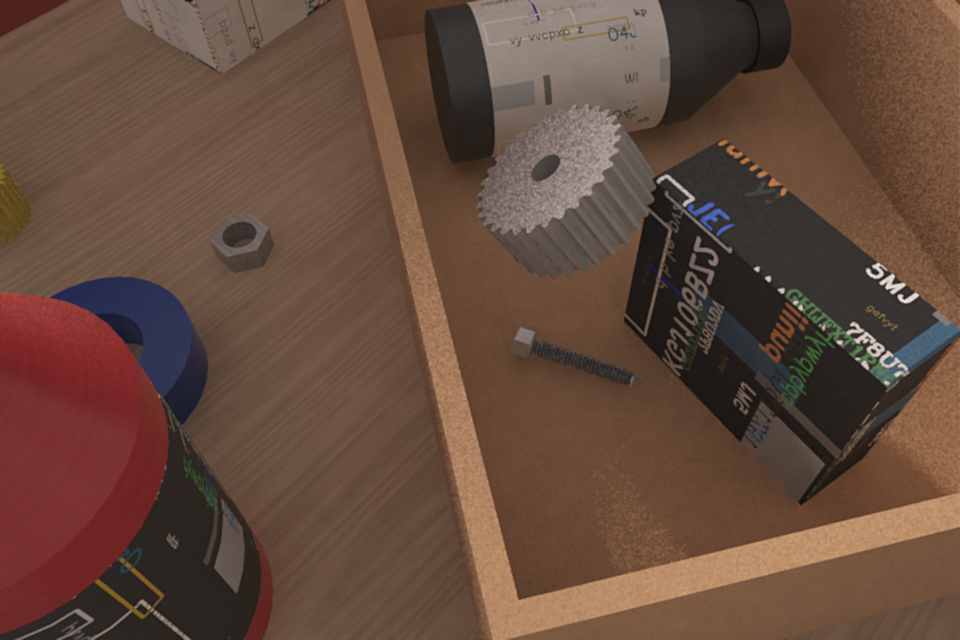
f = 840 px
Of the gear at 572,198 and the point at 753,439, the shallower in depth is the gear at 572,198.
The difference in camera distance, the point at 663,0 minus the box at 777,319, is 0.088 meters.
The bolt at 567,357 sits 0.283 meters from the camera.
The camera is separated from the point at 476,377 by 0.288 meters.
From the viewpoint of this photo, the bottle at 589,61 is 0.306 meters away.
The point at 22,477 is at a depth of 0.140 meters.
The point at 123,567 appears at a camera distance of 0.163 meters.
